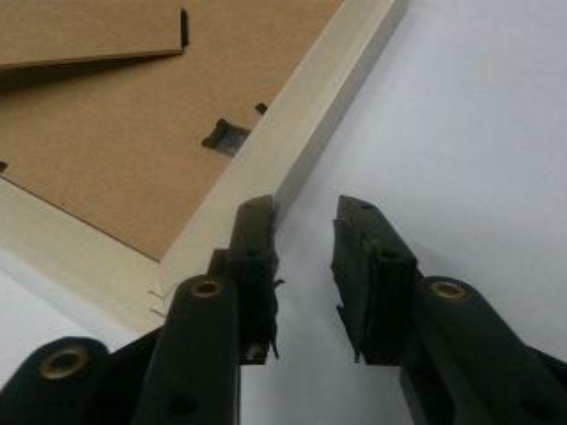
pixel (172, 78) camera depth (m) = 0.177
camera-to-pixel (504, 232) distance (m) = 0.136
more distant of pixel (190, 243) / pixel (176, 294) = pixel (190, 243)
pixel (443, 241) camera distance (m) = 0.137
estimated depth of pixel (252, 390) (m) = 0.121
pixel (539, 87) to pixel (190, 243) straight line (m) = 0.158
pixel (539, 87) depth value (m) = 0.166
